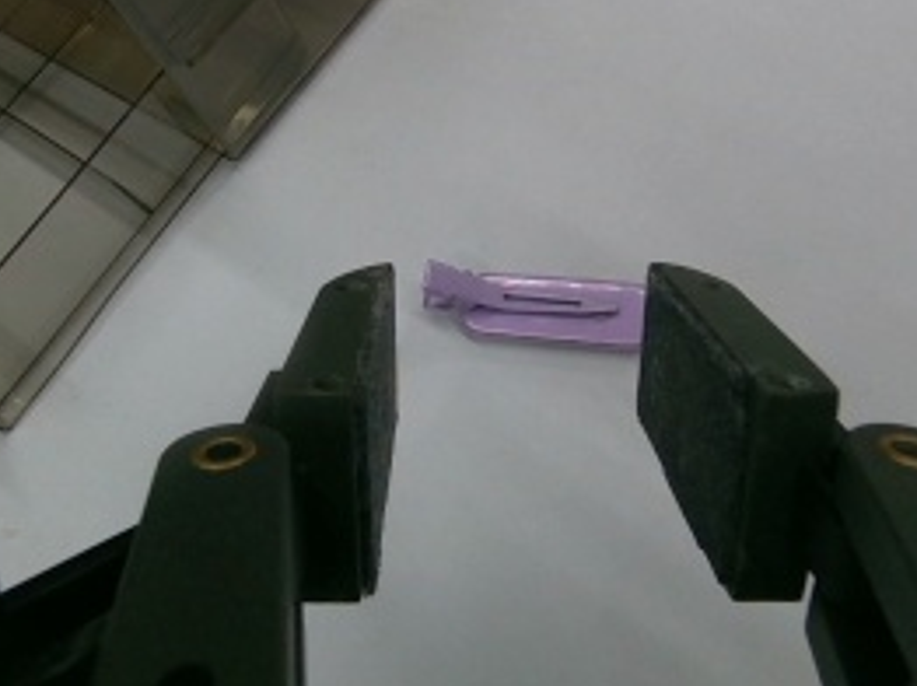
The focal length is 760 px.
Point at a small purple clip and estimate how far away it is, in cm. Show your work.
Pixel: (568, 313)
Edges: (529, 338), (535, 279)
Span in the image = √((535 - 529)² + (338 - 279)²) = 59 px
Actual span ≈ 1.4 cm
Distance from the camera = focal length × actual span / span in the image = 760 × 1.4 / 59 = 18.0 cm
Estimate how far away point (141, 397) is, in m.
0.184
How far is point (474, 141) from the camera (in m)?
0.197
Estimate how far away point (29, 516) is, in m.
0.177
